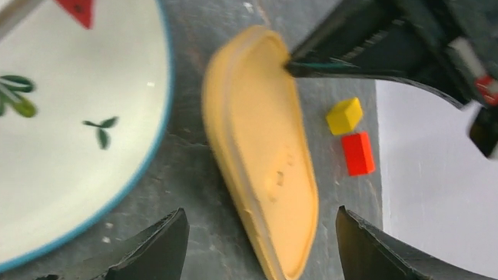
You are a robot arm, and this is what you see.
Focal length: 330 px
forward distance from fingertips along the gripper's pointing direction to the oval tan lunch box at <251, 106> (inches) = 2.8
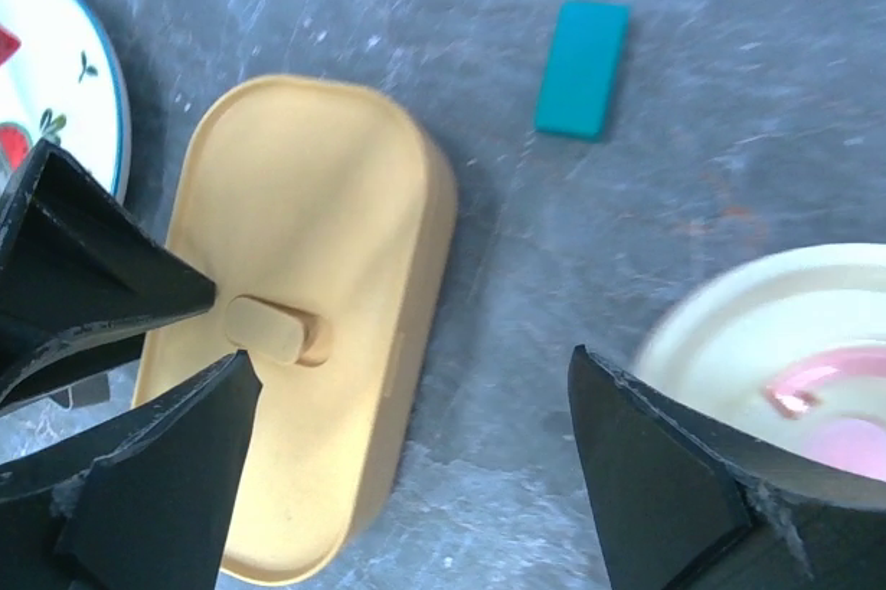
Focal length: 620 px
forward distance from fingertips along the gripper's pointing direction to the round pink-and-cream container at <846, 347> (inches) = 0.5
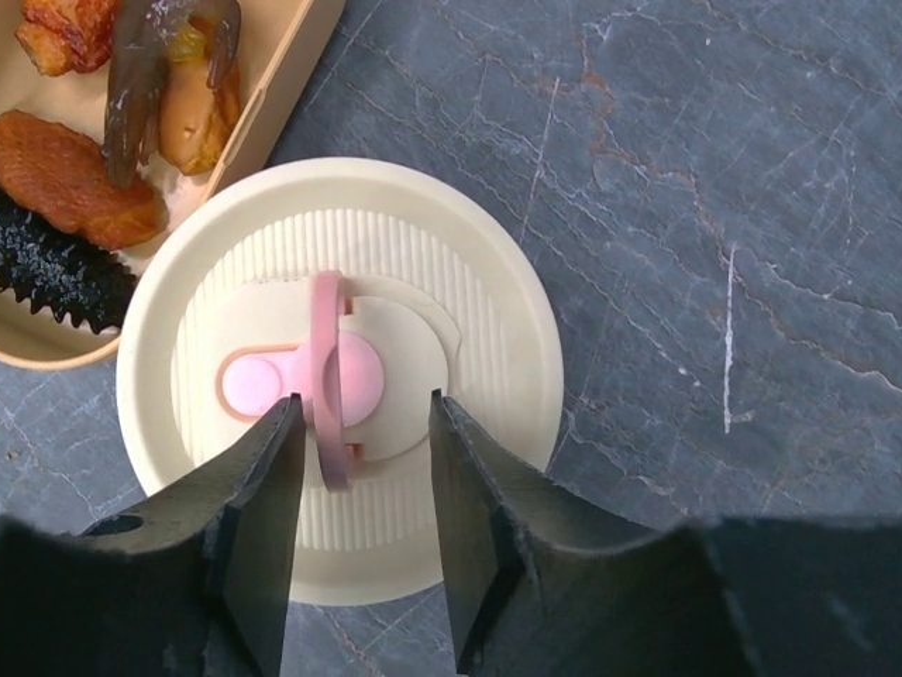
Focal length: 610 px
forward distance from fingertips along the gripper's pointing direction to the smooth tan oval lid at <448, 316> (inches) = 1.0
